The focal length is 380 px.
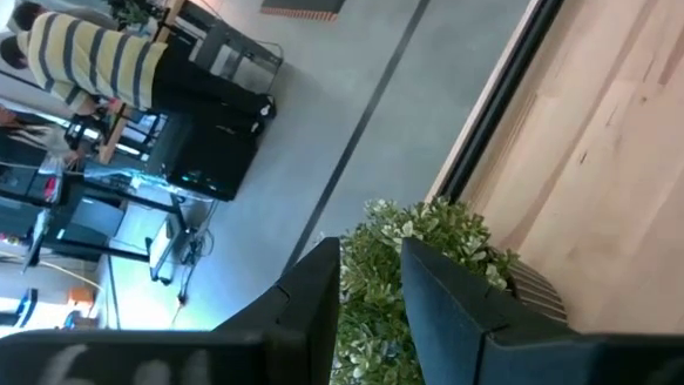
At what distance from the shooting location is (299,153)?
245.5cm

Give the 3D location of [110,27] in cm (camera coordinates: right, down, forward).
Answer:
(-169.1, -120.6, 273.3)

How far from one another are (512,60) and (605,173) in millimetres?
180

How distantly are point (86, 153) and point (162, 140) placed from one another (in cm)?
57.4

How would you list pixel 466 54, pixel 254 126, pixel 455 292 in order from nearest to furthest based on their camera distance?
pixel 455 292 → pixel 466 54 → pixel 254 126

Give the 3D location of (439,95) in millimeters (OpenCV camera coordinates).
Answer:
(443, -442, 1729)

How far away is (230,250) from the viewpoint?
8.934 ft

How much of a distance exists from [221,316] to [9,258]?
4.057 metres

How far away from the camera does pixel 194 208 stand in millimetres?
3453

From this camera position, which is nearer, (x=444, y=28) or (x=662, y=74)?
(x=662, y=74)

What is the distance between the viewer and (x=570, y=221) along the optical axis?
1.226 feet

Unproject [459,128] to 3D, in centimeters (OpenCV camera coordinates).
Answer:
(48.8, -26.7, 158.3)

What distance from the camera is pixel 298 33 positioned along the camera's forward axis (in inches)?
119.19

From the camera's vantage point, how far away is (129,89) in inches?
90.81

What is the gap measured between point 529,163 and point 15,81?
361.2 centimetres

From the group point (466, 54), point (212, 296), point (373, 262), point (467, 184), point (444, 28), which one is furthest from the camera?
point (212, 296)

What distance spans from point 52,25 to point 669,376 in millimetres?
2855

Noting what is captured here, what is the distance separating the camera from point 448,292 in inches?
2.88

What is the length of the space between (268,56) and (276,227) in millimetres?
1565

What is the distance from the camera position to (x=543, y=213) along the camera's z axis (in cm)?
39.5

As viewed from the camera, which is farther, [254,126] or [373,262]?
[254,126]

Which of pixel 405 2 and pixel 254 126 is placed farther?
pixel 254 126

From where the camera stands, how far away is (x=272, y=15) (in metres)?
3.519
